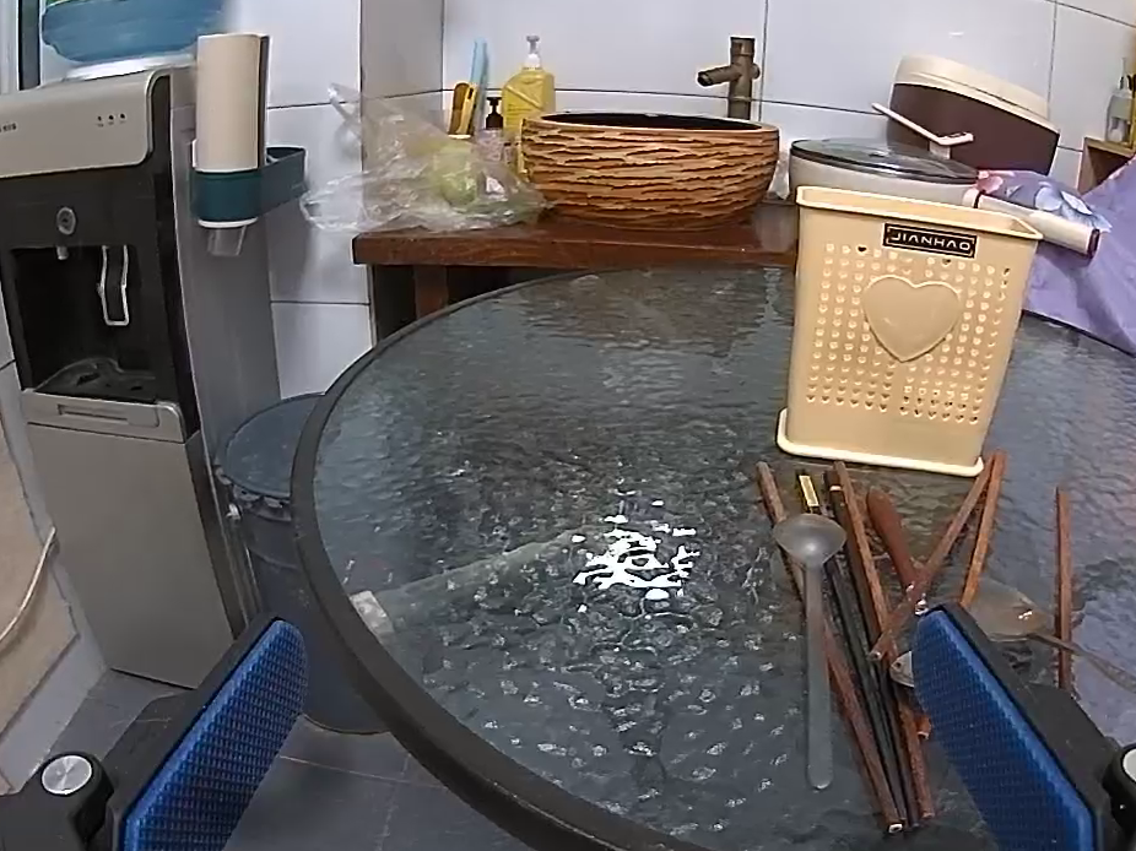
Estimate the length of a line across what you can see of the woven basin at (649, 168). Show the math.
Physical size: about 15.4 cm
Opposite edges: (643, 228), (648, 114)
Apparent size = sqrt((648 - 643)^2 + (228 - 114)^2) = 114 px
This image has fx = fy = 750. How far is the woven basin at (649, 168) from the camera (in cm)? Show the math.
Depth = focal length * physical size / apparent size = 750 * 15.4 / 114 = 101.3 cm
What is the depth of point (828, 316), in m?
0.411
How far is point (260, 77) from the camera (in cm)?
75.9
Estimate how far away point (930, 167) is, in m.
0.934
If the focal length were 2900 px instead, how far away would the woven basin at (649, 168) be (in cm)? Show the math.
Depth = focal length * physical size / apparent size = 2900 * 15.4 / 114 = 391.8 cm
